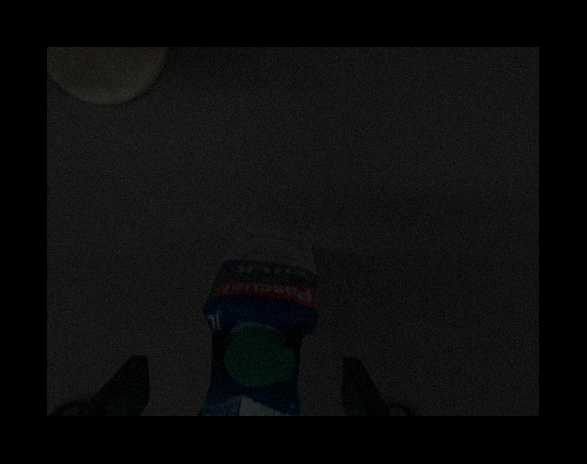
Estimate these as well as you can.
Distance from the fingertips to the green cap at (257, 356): 1cm.
